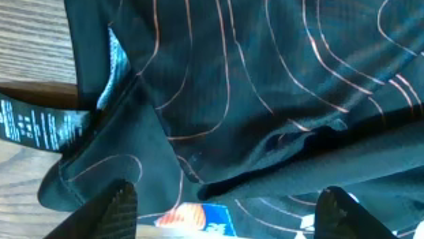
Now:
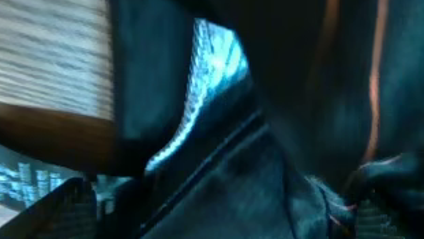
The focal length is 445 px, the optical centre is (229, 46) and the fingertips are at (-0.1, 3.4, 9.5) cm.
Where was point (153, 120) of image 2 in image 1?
[97, 81]
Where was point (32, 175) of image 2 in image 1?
[38, 117]
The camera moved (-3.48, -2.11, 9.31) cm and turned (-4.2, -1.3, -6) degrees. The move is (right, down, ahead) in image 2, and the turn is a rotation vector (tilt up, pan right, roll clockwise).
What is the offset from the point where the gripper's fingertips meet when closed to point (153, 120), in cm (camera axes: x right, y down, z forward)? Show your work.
Same point in image 1: (97, 81)
Lens distortion: small
Without the rotation = (97, 81) rotated by (4.2, 1.3, 6) degrees = (107, 35)
Parallax in y = 35 - 120 = -85 px
Pixels from centre = 35 - 46 = -11 px
Depth = (focal length · move down - pixels from centre · move ahead) / parallax = (445 · (-2.11) - (-11) · 9.31) / (-85) = (-938.95 - (-102.41)) / (-85) = -836.54 / (-85) = 9.8 cm
Right of the camera = (x - centre x) · depth / focal length = (153 - 229) · 9.8 / 445 = -1.7 cm
Down from the camera = (y - centre y) · depth / focal length = (120 - 46) · 9.8 / 445 = 1.6 cm
Offset = (right, down, depth) - fingertips = (-1.7, 1.6, 9.8) - (-0.1, 3.4, 9.5) = (-1.6, -1.8, 0.3) cm
Would the fingertips close on that exact spot? maybe
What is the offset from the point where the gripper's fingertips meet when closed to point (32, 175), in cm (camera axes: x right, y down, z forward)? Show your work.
Same point in image 1: (38, 117)
Lens distortion: small
Without the rotation = (38, 117) rotated by (4.2, 1.3, 6) degrees = (47, 64)
Parallax in y = 64 - 175 = -111 px
Pixels from centre = 64 - 46 = 18 px
Depth = (focal length · move down - pixels from centre · move ahead) / parallax = (445 · (-2.11) - 18 · 9.31) / (-111) = (-938.95 - 167.58) / (-111) = -1106.53 / (-111) = 10.0 cm
Right of the camera = (x - centre x) · depth / focal length = (32 - 229) · 10.0 / 445 = -4.4 cm
Down from the camera = (y - centre y) · depth / focal length = (175 - 46) · 10.0 / 445 = 2.9 cm
Offset = (right, down, depth) - fingertips = (-4.4, 2.9, 10.0) - (-0.1, 3.4, 9.5) = (-4.3, -0.5, 0.5) cm
Would the fingertips close on that exact spot? maybe
